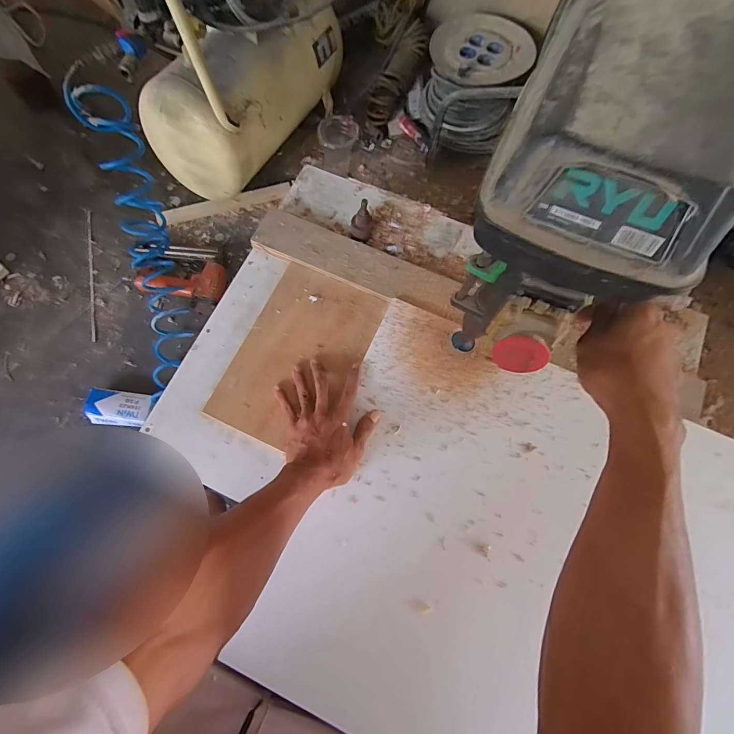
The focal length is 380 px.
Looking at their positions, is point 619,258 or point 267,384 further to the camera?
point 267,384

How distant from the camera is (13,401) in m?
0.727

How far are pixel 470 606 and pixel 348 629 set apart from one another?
0.488ft

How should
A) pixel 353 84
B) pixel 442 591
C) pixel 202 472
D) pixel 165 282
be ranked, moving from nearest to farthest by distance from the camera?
1. pixel 442 591
2. pixel 202 472
3. pixel 165 282
4. pixel 353 84

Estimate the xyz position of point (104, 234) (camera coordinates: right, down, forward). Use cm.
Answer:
(-61.5, -30.5, 86.0)

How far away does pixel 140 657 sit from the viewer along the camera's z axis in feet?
0.655

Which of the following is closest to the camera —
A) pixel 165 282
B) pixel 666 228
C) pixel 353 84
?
pixel 666 228

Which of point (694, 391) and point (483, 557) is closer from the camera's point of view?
point (483, 557)

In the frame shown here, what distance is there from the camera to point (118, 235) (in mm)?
867

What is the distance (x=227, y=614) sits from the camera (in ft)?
0.854

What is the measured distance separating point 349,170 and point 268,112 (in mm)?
254

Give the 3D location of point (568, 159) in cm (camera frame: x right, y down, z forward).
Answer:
(11.4, -11.7, 24.1)

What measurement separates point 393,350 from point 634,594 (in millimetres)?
377

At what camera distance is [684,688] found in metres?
0.231

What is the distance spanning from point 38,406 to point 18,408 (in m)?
0.047

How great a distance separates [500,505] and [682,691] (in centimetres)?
27.1

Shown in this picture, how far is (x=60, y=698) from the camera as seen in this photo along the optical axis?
16.3cm

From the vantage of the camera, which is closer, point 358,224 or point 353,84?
point 358,224

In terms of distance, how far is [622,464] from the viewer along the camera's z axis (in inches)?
11.86

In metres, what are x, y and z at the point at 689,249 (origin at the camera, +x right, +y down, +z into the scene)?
(0.186, -0.067, 0.248)

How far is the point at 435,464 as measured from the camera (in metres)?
0.507

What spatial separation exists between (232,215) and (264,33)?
0.338m

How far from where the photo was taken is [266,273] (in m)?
0.620
